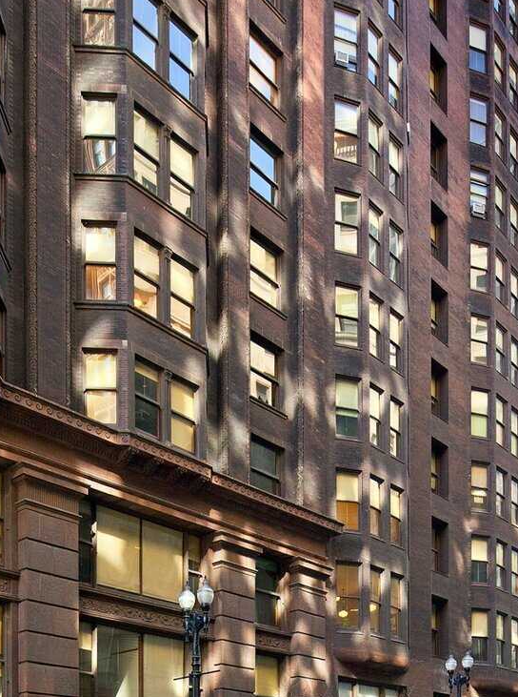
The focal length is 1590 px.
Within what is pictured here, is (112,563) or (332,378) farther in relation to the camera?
(332,378)

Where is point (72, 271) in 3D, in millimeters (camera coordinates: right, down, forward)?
(-4697, -1952, 40209)

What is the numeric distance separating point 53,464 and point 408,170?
31.1 meters

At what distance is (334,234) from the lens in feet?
185

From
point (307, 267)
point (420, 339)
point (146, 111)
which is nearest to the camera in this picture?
point (146, 111)

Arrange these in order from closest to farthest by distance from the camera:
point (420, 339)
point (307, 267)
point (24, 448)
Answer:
point (24, 448) < point (307, 267) < point (420, 339)

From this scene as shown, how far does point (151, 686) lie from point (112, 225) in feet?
39.4

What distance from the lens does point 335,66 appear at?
2251 inches

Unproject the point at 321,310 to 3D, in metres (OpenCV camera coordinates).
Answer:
(2.14, -1.31, 54.53)

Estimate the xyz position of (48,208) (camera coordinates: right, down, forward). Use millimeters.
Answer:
(-5158, -3424, 38848)

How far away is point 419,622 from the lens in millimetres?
62055

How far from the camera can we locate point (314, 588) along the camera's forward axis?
51865 mm

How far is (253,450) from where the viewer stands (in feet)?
163

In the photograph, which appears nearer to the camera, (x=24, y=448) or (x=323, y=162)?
(x=24, y=448)

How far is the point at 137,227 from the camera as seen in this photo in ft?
136

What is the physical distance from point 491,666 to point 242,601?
26.6m

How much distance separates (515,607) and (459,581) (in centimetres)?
860

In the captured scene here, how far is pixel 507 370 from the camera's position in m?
76.4

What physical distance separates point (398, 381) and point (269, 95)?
44.3 ft

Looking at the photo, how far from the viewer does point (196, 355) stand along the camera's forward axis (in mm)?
44617

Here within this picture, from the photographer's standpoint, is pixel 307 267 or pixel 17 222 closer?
pixel 17 222

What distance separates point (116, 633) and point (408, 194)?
28.9m

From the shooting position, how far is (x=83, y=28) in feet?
135
